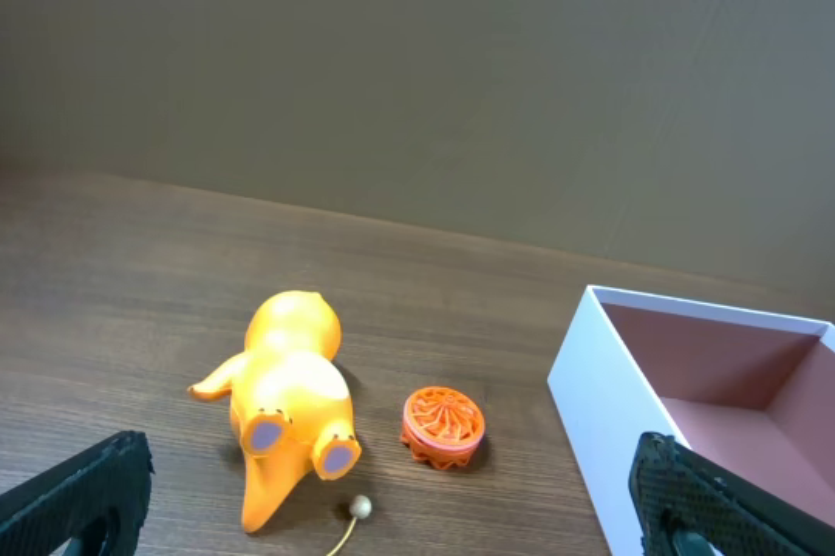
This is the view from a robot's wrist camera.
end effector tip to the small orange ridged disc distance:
223 millimetres.
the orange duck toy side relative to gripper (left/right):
Left.
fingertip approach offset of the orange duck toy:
121 millimetres.
